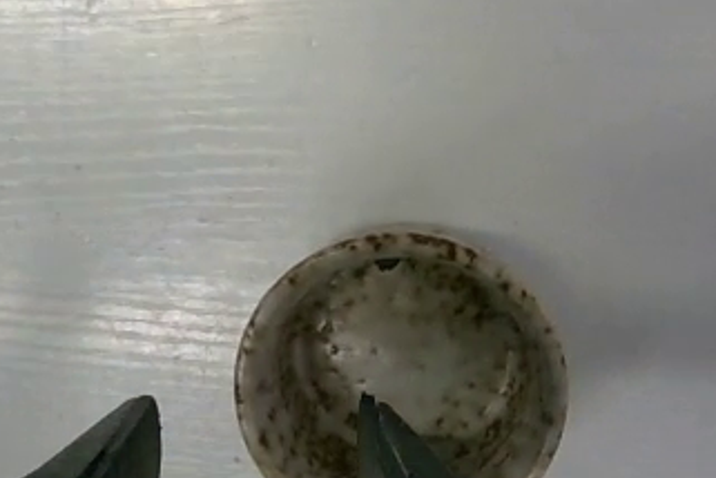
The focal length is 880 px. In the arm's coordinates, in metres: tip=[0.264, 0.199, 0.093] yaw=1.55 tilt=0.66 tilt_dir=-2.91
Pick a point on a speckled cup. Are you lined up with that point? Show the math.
Speckled cup: pixel (404, 318)
Going straight down, the gripper lands at: (324, 316)
Offset right in the image: about 0.020 m
Offset up in the image: about -0.001 m
Image right, in the arm's axes = (cos(yaw), sin(yaw)) = (cos(1.55), sin(1.55)) = (0.021, 1.000)
Image up, in the arm's axes = (-sin(yaw), cos(yaw)) = (-1.000, 0.021)
Move = offset right * image right + offset up * image up = 0.020 * (0.021, 1.000) + (-0.001) * (-1.000, 0.021) = (0.001, 0.020) m
Target = tip + move = (0.264, 0.199) + (0.001, 0.020) = (0.265, 0.219) m
Length of the move = sqrt(0.001^2 + 0.020^2) = 0.02002 m
Lined up (within 0.02 m)? 0.02002 >= 0.02, so no
